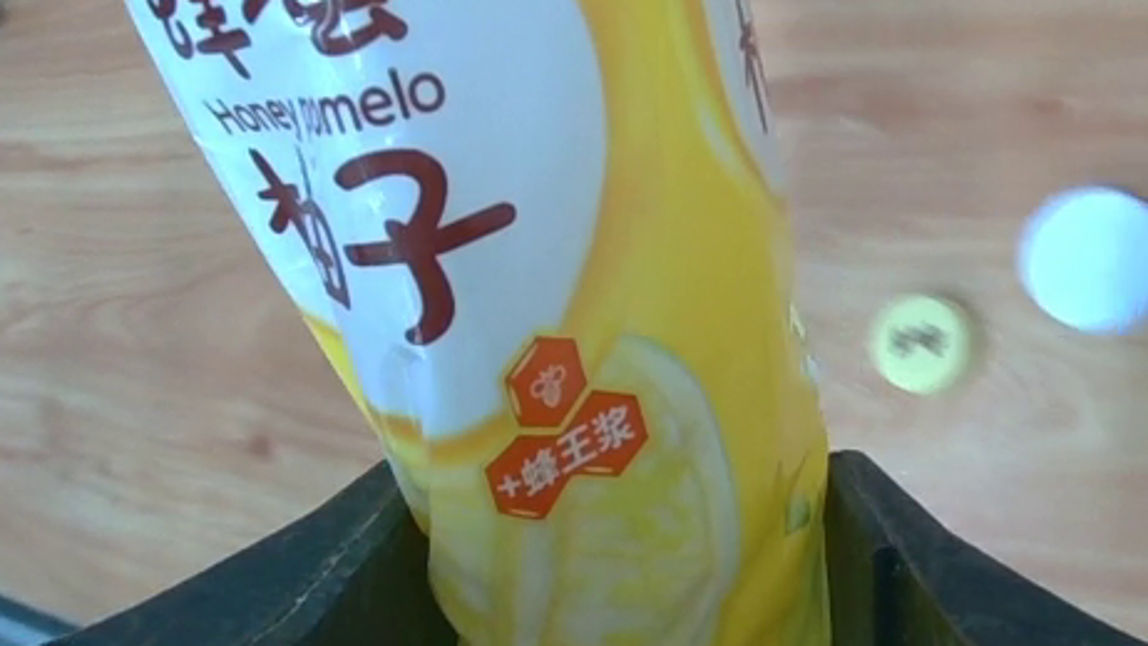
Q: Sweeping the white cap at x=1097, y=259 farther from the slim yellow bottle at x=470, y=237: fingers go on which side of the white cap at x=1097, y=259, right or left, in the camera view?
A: Left.
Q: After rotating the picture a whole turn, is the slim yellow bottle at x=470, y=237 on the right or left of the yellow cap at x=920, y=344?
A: Left.
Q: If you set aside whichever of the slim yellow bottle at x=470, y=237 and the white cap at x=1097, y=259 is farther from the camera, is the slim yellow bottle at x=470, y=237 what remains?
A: Yes.
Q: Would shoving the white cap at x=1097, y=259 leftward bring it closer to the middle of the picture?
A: Yes.
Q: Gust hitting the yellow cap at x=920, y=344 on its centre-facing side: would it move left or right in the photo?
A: Right.
